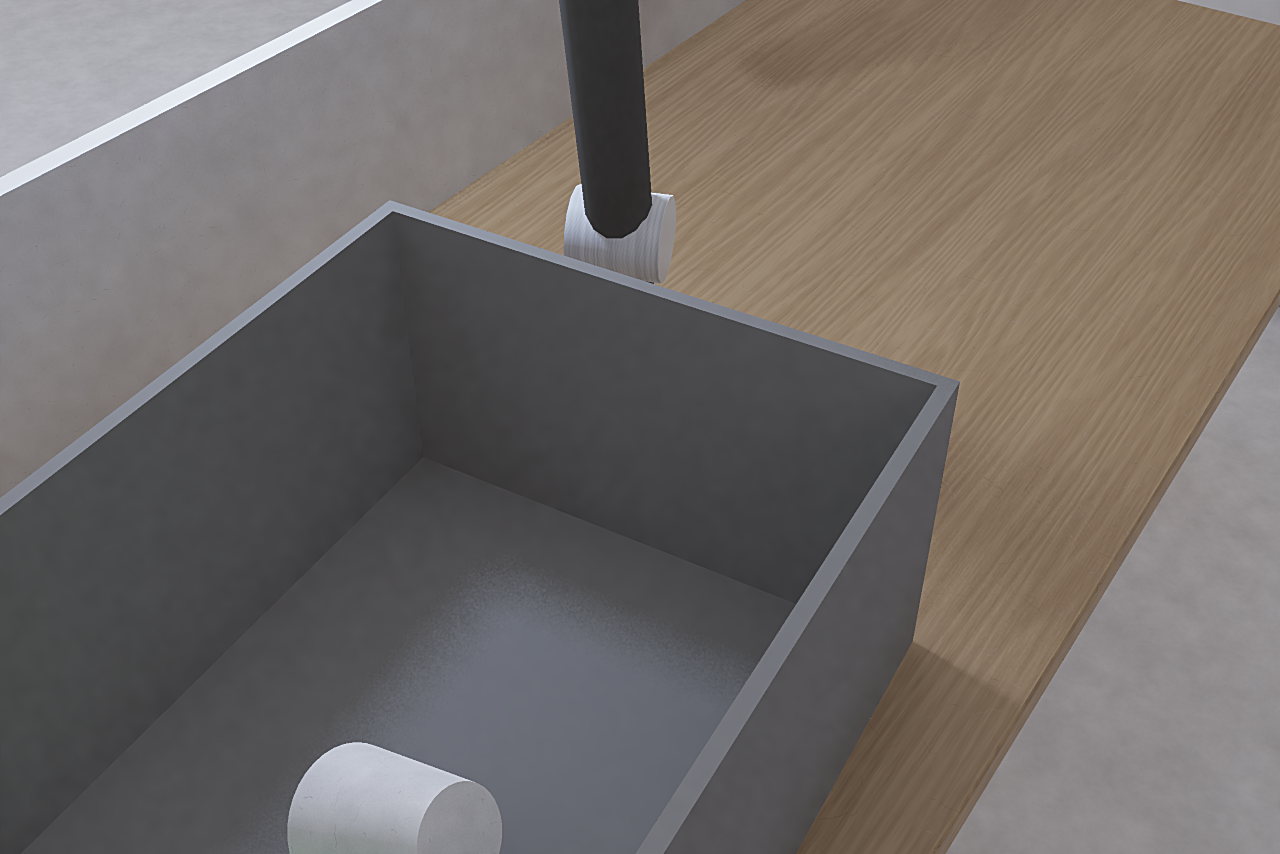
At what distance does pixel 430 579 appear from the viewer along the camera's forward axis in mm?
1015

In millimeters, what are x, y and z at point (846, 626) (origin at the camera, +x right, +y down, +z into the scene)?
(109, 105, 773)

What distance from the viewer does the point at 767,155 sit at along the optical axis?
1.467 meters

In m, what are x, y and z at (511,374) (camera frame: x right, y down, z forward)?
(-0.088, -0.036, 1.008)

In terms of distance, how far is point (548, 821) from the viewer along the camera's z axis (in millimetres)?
864

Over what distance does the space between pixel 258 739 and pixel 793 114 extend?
90.2 cm

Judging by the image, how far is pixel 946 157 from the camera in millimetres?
1464

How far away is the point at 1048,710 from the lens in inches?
76.27

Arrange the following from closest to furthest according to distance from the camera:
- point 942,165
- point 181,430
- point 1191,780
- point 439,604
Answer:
point 181,430 → point 439,604 → point 942,165 → point 1191,780

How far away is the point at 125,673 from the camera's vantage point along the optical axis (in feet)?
2.884

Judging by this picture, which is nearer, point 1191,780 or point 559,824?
point 559,824

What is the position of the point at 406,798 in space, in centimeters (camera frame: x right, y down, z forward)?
(-12.0, 19.1, 75.7)

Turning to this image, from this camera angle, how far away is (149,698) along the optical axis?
2.978ft

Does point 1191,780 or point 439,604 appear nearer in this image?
point 439,604

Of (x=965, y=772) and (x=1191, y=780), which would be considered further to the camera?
(x=1191, y=780)

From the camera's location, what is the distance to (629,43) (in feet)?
3.138

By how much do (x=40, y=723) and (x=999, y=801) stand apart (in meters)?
1.307

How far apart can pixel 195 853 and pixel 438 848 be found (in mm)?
184

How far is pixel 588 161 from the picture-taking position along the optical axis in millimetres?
1040

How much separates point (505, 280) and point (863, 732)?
0.368m

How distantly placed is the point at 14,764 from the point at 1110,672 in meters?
1.536

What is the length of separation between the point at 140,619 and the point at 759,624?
393 mm

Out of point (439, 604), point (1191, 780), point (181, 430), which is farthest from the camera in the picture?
point (1191, 780)
